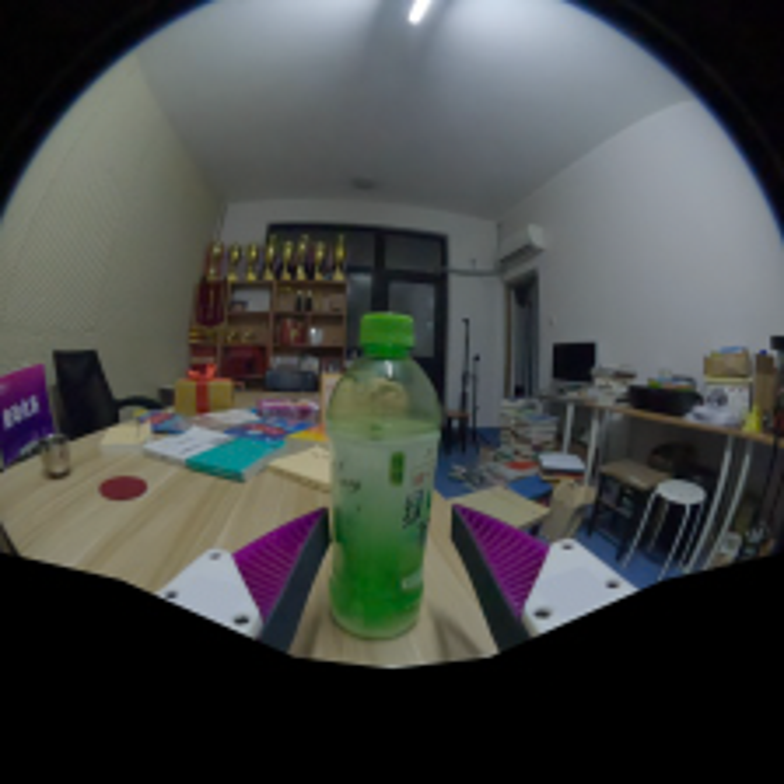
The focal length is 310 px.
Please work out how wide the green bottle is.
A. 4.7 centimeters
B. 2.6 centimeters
A

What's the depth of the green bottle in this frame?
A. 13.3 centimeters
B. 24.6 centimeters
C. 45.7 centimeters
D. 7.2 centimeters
A

